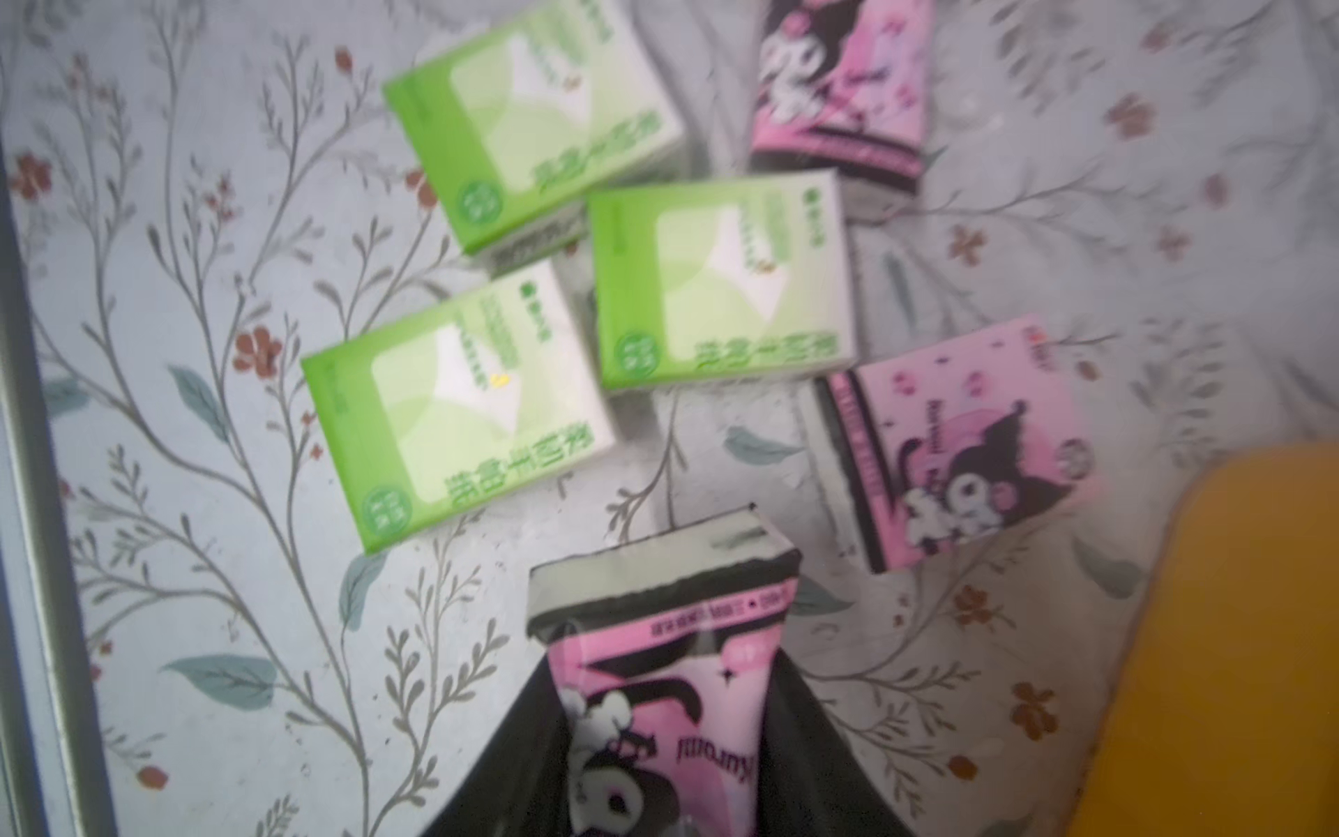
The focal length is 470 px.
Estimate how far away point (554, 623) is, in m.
0.07
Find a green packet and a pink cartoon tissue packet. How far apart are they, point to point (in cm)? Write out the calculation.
Green packet: pixel (462, 408), depth: about 12.5 cm
Pink cartoon tissue packet: pixel (959, 448), depth: about 13.0 cm
Offset in the image plane: about 13.6 cm
Depth offset = 13.0 - 12.5 = 0.5 cm
Distance = sqrt(offset in the image plane^2 + depth offset^2) = sqrt(13.6^2 + 0.5^2) = 13.6 cm
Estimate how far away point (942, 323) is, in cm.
16.2
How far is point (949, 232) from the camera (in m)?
0.17
